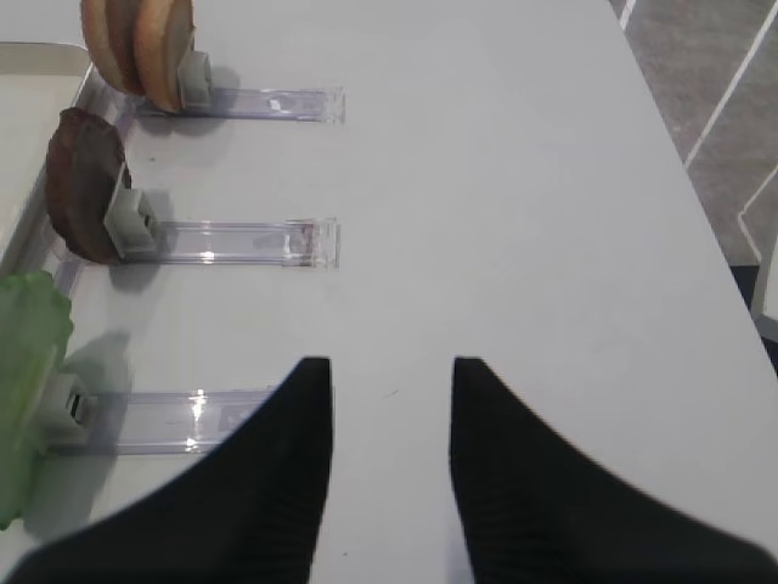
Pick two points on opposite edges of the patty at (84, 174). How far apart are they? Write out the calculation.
Actual size ≈ 7.3 cm
Opposite edges: (81, 257), (87, 111)
Size in pixels = √((87 − 81)² + (257 − 111)²) = 146 px
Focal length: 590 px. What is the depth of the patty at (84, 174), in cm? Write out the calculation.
Distance = focal length × actual size ÷ size in pixels = 590 × 7.3 ÷ 146 = 29.5 cm
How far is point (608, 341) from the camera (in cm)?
35.1
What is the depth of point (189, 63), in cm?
41.4
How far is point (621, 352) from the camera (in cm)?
34.7
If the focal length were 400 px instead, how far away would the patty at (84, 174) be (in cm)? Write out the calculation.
Distance = focal length × actual size ÷ size in pixels = 400 × 7.3 ÷ 146 = 20.0 cm
